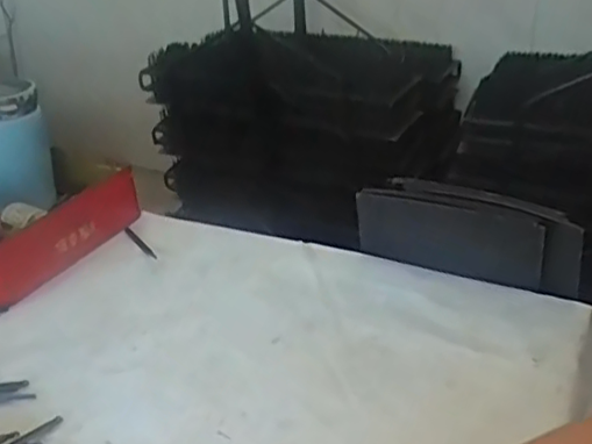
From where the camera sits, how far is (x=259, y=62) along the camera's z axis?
1.35 meters

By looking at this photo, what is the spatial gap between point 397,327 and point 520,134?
2.401 ft

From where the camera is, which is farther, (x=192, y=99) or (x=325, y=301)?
(x=192, y=99)

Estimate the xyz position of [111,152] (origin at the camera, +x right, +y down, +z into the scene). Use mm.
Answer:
(-536, -201, 2037)

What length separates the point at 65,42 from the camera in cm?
190.3

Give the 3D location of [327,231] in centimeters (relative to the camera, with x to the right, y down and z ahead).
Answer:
(6.4, 2.0, 145.1)

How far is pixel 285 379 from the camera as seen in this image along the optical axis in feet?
1.63

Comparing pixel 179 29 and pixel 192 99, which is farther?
pixel 179 29

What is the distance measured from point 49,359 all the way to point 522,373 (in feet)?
1.12

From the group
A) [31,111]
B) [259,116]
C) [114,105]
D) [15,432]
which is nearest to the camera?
[15,432]

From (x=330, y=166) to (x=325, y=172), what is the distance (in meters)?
0.02

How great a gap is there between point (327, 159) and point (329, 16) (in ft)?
1.00

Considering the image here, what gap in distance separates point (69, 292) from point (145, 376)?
0.13 metres

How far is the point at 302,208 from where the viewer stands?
1.45 metres

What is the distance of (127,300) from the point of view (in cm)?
58.3

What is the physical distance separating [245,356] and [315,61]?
903 millimetres

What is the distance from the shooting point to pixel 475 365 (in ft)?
1.65

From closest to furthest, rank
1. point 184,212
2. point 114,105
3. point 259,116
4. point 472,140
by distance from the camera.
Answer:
1. point 472,140
2. point 259,116
3. point 184,212
4. point 114,105

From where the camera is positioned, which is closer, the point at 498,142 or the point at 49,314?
the point at 49,314

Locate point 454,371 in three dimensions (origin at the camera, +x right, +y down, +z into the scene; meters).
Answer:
(0.110, 0.104, 0.501)

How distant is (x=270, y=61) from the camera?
1.35m

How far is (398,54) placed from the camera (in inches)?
55.00

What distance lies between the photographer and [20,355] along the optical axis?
0.53 metres
